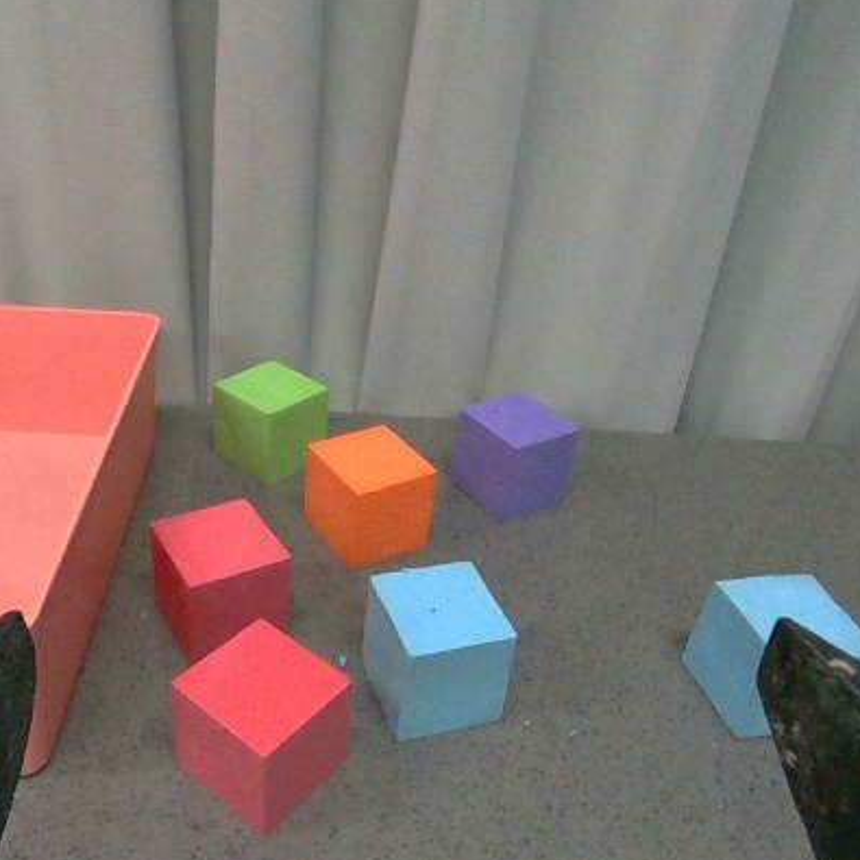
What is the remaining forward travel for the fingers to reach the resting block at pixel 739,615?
Roughly 277 mm
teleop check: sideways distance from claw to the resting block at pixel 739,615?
Right 213 mm
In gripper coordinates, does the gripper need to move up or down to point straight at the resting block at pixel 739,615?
Down
